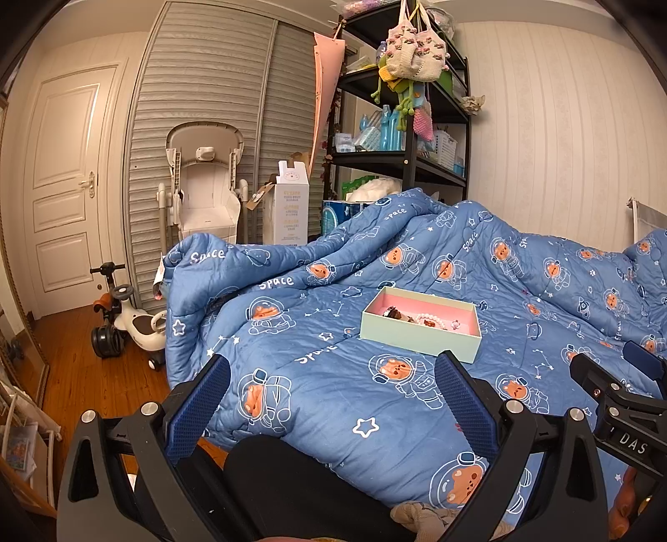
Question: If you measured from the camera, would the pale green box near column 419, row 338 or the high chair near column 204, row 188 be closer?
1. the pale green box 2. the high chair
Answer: 1

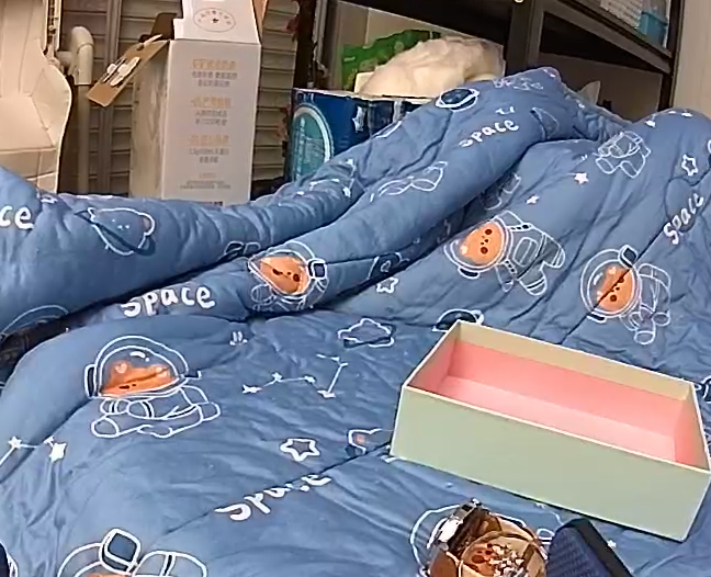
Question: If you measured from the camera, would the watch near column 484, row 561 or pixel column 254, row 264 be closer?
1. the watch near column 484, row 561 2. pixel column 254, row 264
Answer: 1

